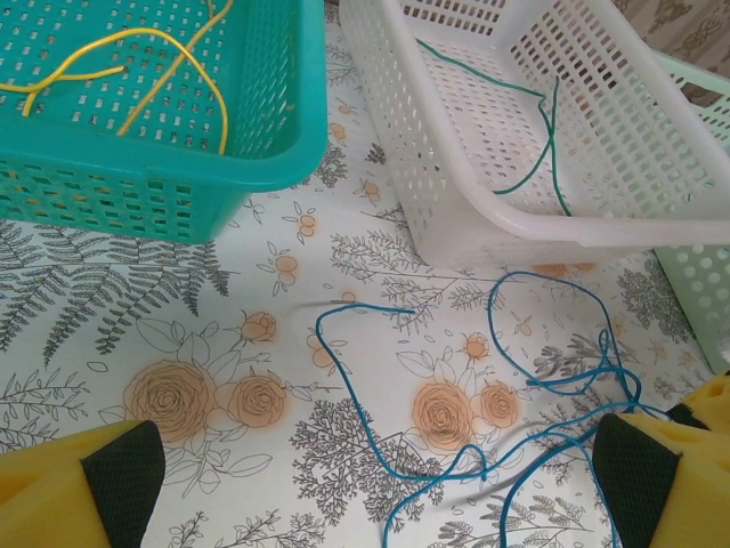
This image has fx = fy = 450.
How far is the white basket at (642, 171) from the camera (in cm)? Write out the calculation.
True size ≈ 25.1 cm
Edge pixels: (379, 133), (707, 133)
Apparent size = 707 − 379 = 328 px
Depth = focal length × true size ÷ apparent size = 450 × 25.1 ÷ 328 = 34.4 cm
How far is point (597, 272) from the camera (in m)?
0.376
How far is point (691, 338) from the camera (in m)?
0.380
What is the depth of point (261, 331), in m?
0.242
